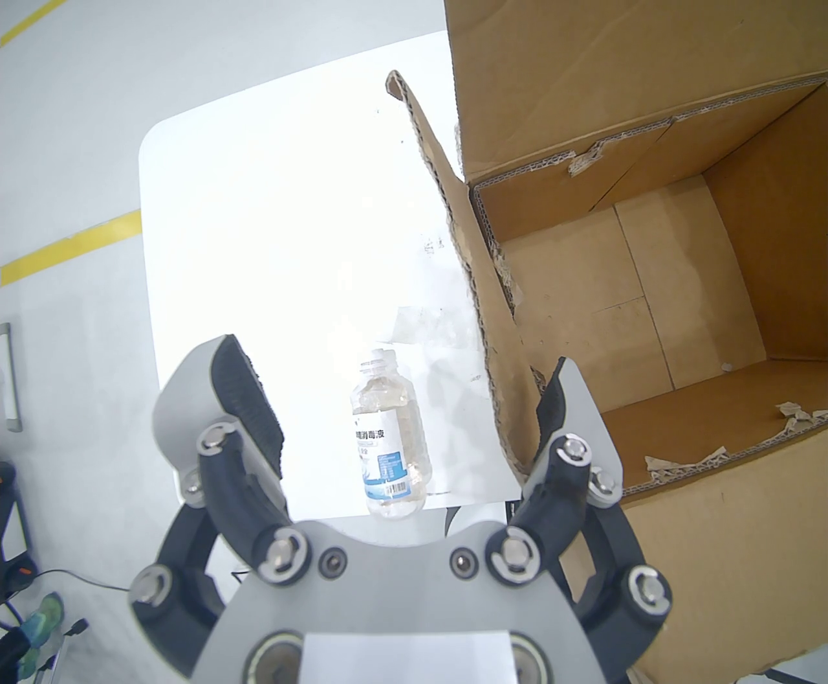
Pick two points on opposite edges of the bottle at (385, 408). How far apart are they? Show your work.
Real span ≈ 17.9 cm
Edges: (376, 349), (404, 516)
Span in the image = sqrt((404 - 376)^2 + (516 - 349)^2) = 169 px
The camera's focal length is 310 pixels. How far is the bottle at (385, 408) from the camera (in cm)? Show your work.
Distance = focal length * real span / span in the image = 310 * 17.9 / 169 = 32.8 cm
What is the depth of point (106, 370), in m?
1.150
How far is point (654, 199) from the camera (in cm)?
33.4
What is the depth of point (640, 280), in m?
0.336
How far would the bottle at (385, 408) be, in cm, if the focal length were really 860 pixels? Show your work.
Distance = focal length * real span / span in the image = 860 * 17.9 / 169 = 91.1 cm
